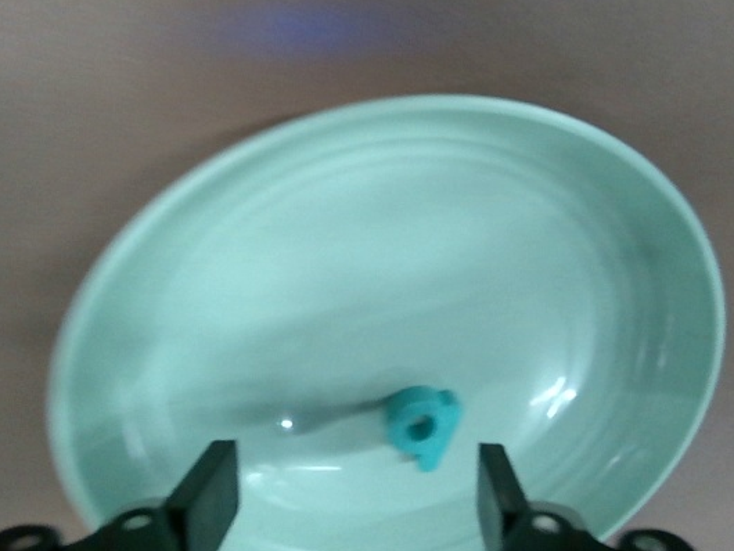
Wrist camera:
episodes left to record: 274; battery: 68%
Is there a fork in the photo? No, there isn't.
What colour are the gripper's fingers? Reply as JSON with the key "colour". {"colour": "black"}
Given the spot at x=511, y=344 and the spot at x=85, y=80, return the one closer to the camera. The spot at x=85, y=80
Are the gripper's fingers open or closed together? Open
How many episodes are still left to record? 274 episodes
